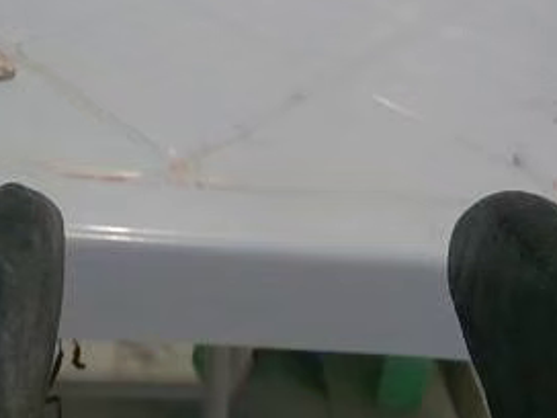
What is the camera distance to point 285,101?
12.88 inches

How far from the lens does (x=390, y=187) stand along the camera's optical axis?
0.285 metres

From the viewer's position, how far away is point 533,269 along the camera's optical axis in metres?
0.086

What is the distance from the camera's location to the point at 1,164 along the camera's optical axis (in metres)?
0.261

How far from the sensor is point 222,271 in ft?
0.819

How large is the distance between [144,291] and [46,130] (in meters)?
0.073

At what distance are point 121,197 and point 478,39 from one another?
238mm

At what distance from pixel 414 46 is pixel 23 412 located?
347 mm

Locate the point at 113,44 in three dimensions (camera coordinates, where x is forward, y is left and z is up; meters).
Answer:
(0.351, 0.072, 0.072)

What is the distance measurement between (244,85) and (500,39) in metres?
0.160

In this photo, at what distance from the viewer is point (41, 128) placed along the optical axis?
0.928 ft

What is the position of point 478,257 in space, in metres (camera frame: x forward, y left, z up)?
(0.100, -0.023, -0.005)

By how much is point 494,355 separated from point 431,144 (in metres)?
0.227

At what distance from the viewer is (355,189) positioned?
279 mm

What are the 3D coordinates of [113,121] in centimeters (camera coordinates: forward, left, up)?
(29.3, 6.0, 3.2)

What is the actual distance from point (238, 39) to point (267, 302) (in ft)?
0.526

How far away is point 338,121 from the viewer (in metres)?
0.319

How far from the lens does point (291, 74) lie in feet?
1.147
